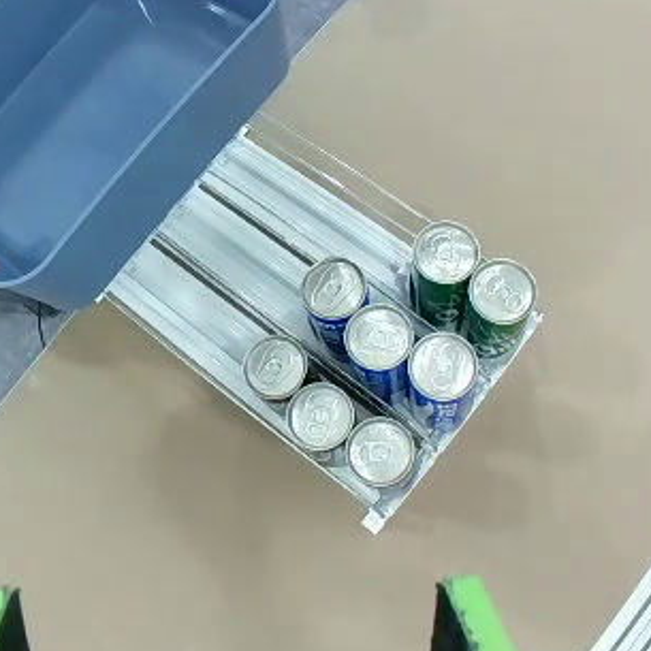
Planning a pinch grasp on the green can near <445, 246>: how wide is it?
Answer:
Approximately 4.4 cm.
The blue beverage can near <378, 331> and the blue bin near <73, 112>: distance?
Answer:
Approximately 30.0 cm.
